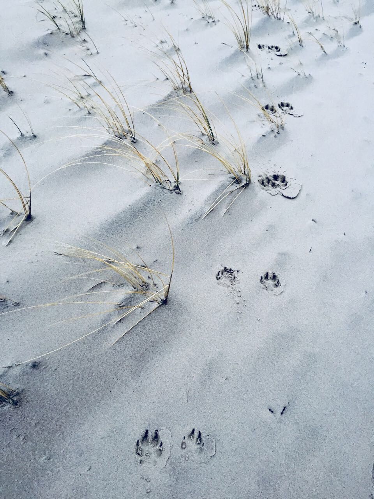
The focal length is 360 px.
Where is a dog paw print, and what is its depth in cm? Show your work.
Pixel: (279, 184)
Edge pixels: (258, 178), (299, 191)
Span in pixels = sqrt((299 - 258)^2 + (191 - 178)^2) = 43 px
Actual span ≈ 13.2 cm
Depth = focal length * actual span / span in pixels = 360 * 13.2 / 43 = 110.5 cm
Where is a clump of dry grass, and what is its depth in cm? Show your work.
Pixel: (131, 158)
Edge pixels: (67, 137), (178, 168)
Span in pixels = sqrt((178 - 67)^2 + (168 - 137)^2) = 115 px
Actual span ≈ 35.3 cm
Depth = focal length * actual span / span in pixels = 360 * 35.3 / 115 = 110.5 cm
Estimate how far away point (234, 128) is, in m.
1.21
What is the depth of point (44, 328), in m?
0.83
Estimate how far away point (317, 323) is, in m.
0.86
